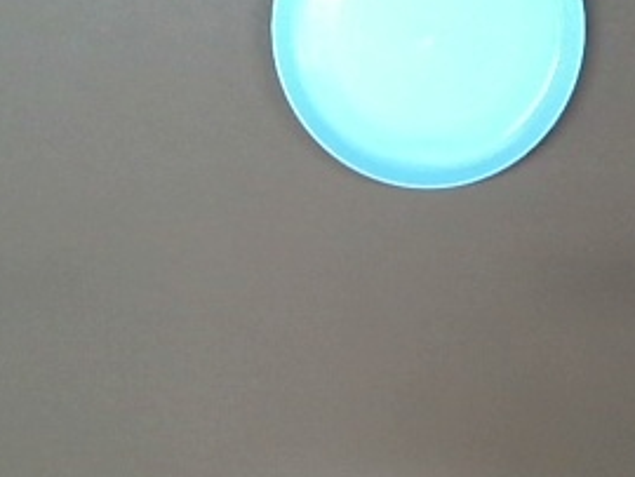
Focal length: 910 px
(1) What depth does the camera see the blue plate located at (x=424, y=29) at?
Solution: 543 millimetres
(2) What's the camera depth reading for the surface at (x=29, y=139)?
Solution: 615 millimetres
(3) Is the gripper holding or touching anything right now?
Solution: No gripper fingers are in view, and nothing can be seen being held or touched.
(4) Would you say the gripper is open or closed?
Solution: I can't tell, because none of the gripper is visible in the photo.
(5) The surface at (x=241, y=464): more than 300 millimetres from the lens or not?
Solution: Yes
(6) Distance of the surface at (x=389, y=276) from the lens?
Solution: 592 millimetres
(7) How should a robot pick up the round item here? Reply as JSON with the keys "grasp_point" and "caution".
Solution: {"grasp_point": "the rim, with one finger on each side of the edge", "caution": "part of it is out of view, so move the camera to see all of it first, then lift gently and keep it level"}
